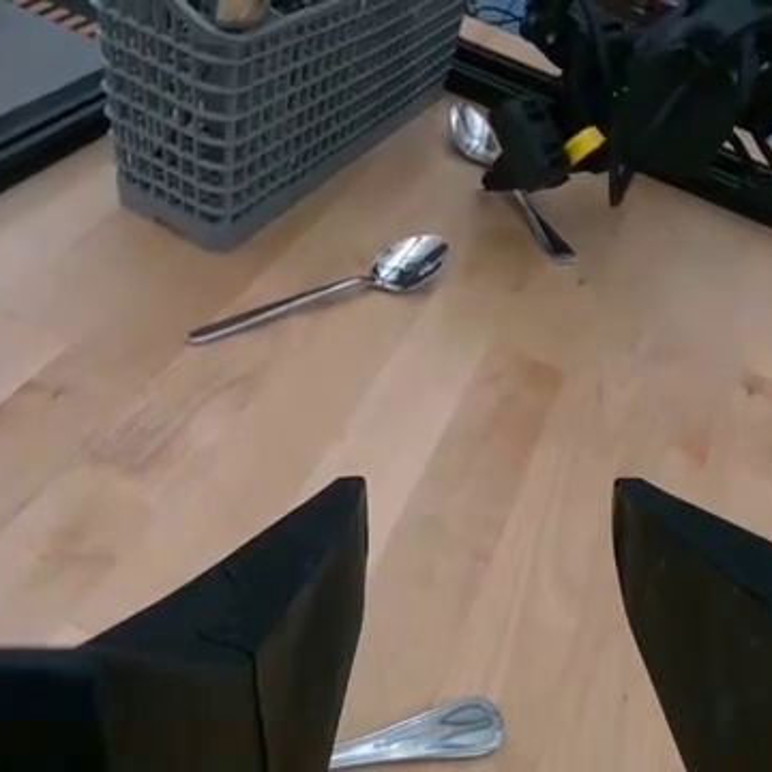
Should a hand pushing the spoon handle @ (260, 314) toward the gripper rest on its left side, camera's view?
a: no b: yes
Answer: b
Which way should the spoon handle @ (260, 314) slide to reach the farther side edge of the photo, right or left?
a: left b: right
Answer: b
